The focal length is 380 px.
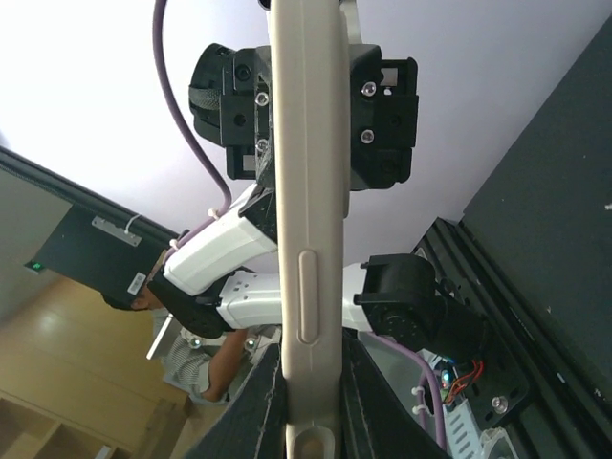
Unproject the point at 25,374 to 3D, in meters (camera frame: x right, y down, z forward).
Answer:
(-2.068, 1.072, 2.761)

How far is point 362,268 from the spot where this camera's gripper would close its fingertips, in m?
0.332

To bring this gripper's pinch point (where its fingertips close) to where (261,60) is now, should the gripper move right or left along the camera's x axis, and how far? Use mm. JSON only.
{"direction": "left", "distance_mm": 21}

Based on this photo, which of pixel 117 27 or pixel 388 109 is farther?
pixel 117 27

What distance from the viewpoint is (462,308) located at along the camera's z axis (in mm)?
408

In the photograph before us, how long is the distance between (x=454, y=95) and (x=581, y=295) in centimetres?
39.4

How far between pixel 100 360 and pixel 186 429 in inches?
34.76

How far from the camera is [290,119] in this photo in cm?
6.3

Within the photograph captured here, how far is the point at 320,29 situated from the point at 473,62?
0.638 m

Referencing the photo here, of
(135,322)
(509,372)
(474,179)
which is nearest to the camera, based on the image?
(509,372)

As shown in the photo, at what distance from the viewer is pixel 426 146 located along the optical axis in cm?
65.5

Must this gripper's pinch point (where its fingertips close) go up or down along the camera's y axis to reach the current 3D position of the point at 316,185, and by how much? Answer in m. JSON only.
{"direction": "up", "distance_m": 0.041}

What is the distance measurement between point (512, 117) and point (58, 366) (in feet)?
11.134

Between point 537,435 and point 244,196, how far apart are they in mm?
338

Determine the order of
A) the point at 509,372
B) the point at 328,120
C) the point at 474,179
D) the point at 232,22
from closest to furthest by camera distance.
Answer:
1. the point at 328,120
2. the point at 509,372
3. the point at 232,22
4. the point at 474,179

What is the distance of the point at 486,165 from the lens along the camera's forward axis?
2.165 feet

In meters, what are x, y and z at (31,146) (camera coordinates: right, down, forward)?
(-0.518, -0.160, 0.706)

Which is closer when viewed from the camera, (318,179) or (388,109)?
(318,179)

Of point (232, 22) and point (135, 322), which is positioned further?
point (135, 322)

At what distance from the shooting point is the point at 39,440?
2.585 metres

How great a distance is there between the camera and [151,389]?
294.8cm

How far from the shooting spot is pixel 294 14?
0.198 ft

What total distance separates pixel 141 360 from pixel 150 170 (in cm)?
283.8

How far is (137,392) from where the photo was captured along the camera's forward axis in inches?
114.47

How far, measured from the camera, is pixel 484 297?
458mm

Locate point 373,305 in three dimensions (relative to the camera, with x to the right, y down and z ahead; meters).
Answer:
(0.072, 0.075, 0.377)

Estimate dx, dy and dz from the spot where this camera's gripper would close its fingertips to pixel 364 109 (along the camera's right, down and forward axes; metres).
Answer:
(0.028, -0.092, 0.086)
